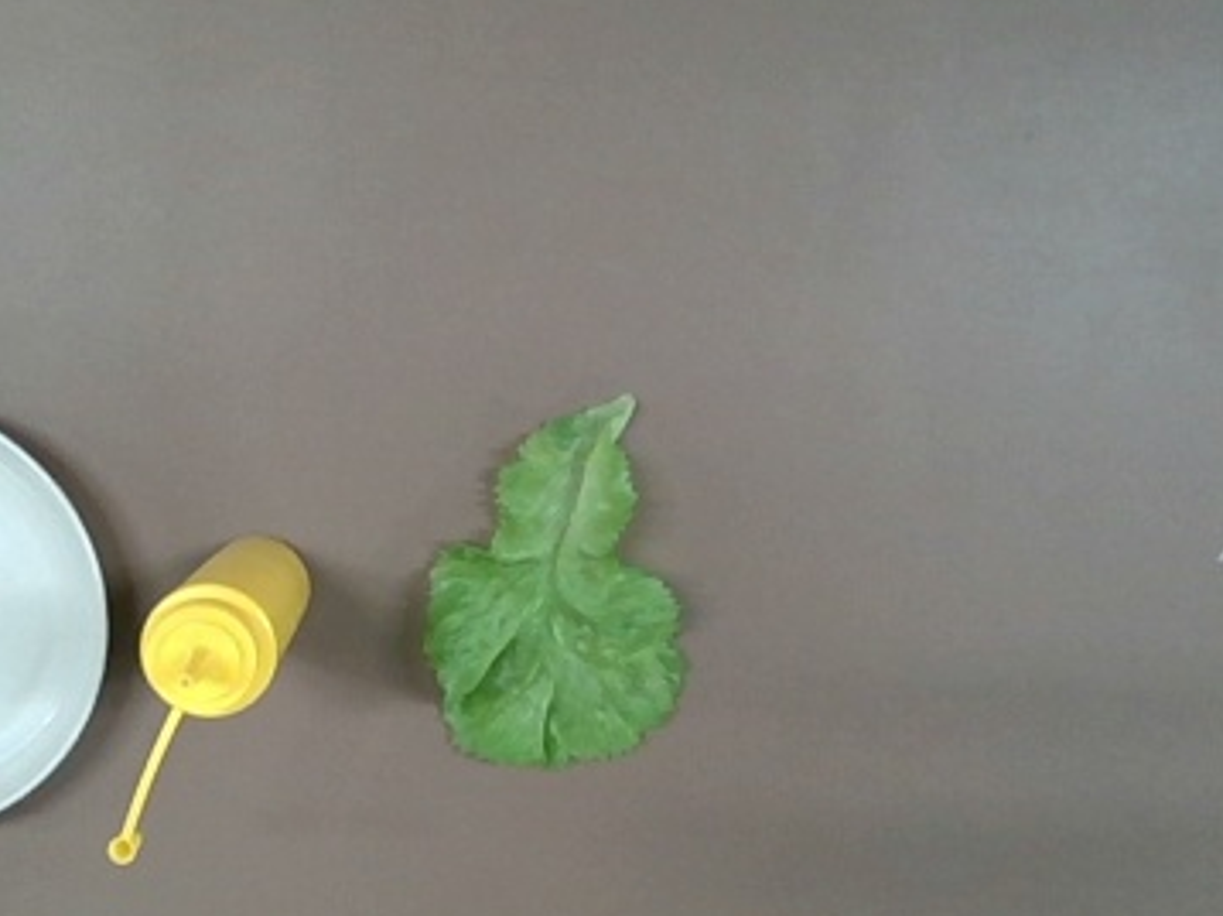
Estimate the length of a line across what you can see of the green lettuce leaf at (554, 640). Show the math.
True span ≈ 13.9 cm
Edges: (514, 459), (581, 760)
Span in pixels = √((581 − 514)² + (760 − 459)²) = 308 px
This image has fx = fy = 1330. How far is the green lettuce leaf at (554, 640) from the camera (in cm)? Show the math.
Depth = focal length × true span / span in pixels = 1330 × 13.9 / 308 = 60.0 cm
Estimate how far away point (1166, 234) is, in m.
0.57
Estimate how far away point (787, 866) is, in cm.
61.6
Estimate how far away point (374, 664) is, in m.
0.61
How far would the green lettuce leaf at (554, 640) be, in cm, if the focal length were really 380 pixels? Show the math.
Depth = focal length × true span / span in pixels = 380 × 13.9 / 308 = 17.1 cm
